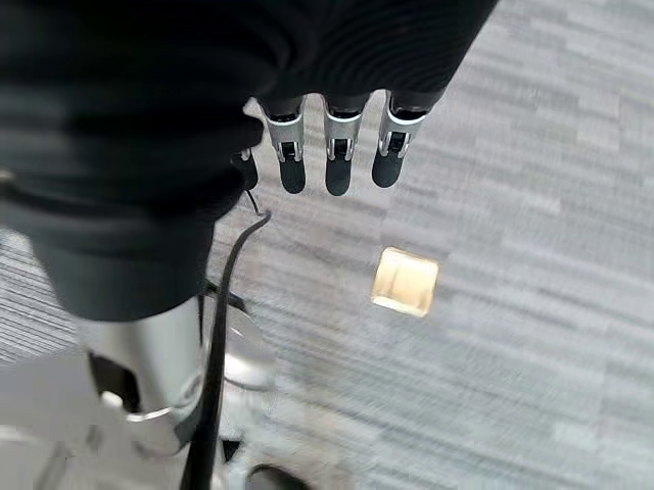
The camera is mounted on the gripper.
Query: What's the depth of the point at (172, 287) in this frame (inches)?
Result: It's about 2.4 in away.
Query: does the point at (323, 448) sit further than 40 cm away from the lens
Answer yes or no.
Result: Yes
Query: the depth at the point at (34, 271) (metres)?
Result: Approximately 0.574 m.
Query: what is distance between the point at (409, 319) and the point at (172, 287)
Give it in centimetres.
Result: About 56.8 cm apart.
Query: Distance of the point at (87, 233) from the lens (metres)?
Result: The point at (87, 233) sits about 0.047 m away.
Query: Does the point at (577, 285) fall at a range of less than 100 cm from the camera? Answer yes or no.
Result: Yes
